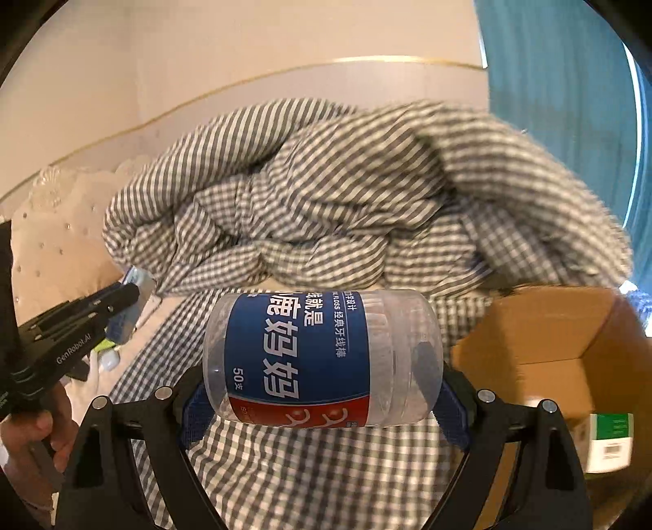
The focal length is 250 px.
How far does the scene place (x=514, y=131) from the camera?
225mm

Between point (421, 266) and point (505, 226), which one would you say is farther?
point (421, 266)

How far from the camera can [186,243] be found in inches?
19.56

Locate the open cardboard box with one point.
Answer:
(550,338)

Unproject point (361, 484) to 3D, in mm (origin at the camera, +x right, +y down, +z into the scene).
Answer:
(41, 244, 215)

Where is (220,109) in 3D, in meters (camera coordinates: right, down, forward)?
(-0.580, -0.906, 1.084)

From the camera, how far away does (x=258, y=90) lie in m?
1.007

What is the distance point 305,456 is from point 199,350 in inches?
11.14

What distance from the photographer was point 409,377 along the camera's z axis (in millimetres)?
79

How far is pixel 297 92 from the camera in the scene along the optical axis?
99.8 centimetres

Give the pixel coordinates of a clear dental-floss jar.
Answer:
[322, 359]

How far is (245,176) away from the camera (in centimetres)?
50.5

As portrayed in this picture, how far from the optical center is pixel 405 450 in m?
0.239

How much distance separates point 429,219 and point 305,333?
408 mm

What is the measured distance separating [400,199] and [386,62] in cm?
97.1

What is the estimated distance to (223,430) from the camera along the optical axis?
28.2cm

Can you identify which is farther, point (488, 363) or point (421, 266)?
point (421, 266)

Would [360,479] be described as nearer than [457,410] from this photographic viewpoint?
No

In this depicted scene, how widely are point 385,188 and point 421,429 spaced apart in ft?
1.158
